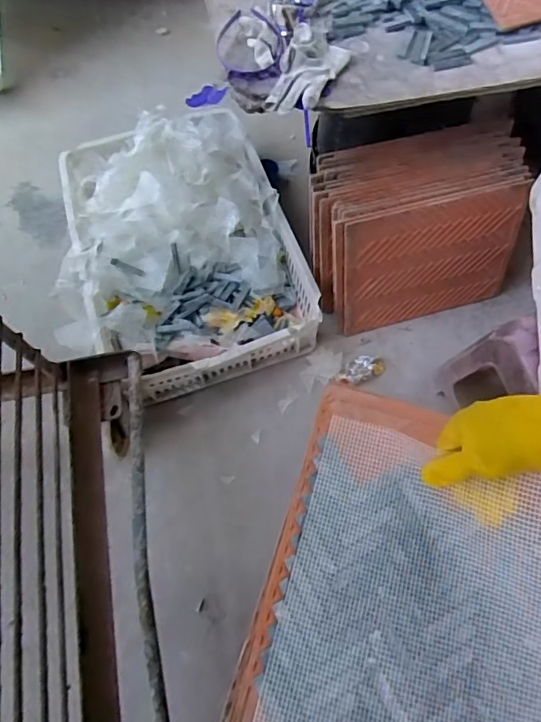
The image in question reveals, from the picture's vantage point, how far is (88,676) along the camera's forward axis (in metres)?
0.694

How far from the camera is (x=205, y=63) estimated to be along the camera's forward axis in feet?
3.994

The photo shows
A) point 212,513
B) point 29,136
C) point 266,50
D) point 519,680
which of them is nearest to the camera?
point 519,680

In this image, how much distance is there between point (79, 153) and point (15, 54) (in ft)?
1.476

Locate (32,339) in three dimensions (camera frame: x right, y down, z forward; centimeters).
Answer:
(-47.9, -4.6, 106.1)

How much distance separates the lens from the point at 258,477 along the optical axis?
3.247 ft

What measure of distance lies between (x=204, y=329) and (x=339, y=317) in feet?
0.907

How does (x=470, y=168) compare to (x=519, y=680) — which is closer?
(x=519, y=680)

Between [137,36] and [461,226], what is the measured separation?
0.978m

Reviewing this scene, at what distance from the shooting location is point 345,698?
0.460 m

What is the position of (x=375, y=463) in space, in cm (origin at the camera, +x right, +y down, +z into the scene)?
(10.9, 10.5, 52.6)

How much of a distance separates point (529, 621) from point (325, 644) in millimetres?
191

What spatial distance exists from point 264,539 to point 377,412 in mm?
512

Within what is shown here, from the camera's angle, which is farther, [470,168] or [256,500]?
[256,500]

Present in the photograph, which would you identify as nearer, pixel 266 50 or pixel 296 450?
pixel 266 50

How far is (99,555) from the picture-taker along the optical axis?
2.490 ft

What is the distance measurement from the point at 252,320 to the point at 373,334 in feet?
0.855

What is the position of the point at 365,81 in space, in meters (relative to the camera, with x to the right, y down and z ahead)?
(0.133, -0.389, 0.690)

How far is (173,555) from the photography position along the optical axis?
2.983 feet

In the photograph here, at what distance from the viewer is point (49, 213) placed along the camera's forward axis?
112.8 centimetres

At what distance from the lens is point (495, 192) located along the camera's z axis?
0.845m

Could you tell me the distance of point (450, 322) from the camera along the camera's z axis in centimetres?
105.8

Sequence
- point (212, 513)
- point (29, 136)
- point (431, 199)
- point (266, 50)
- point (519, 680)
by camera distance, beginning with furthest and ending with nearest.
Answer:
point (29, 136) → point (212, 513) → point (431, 199) → point (266, 50) → point (519, 680)
